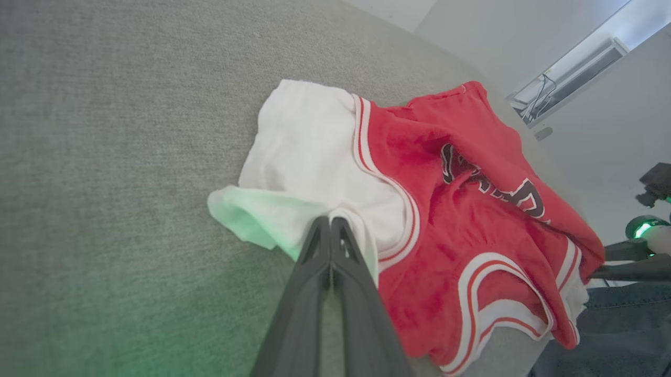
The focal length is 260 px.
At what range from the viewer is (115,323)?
83 mm

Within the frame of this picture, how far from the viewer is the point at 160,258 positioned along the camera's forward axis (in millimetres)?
96

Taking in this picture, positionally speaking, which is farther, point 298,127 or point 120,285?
point 298,127

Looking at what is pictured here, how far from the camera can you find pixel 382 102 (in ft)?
0.742

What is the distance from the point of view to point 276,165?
0.438 ft

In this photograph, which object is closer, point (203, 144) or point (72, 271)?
point (72, 271)

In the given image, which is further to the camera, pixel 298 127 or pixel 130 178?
pixel 298 127

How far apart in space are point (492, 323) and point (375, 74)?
0.233m

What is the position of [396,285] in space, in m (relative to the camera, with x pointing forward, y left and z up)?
(0.146, -0.035, -0.049)

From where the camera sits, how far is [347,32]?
266 mm

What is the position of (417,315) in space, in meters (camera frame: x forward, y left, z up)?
(0.146, -0.047, -0.067)

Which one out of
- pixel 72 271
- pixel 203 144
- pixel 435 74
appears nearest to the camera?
pixel 72 271

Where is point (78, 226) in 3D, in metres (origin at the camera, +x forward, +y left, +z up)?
(0.087, 0.091, -0.009)

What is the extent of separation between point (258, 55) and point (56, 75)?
10.7 centimetres

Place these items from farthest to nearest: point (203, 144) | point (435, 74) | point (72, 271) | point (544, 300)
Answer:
1. point (435, 74)
2. point (544, 300)
3. point (203, 144)
4. point (72, 271)

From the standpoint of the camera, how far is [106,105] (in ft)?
0.355

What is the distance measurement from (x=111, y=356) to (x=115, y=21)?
163 millimetres

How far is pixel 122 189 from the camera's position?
0.098 m

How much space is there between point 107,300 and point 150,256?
1.9 centimetres

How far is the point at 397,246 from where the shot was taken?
14.4 centimetres

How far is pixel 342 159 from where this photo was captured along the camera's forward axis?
0.159m

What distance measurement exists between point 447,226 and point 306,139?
12.4 cm

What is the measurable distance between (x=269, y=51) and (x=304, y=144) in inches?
3.42
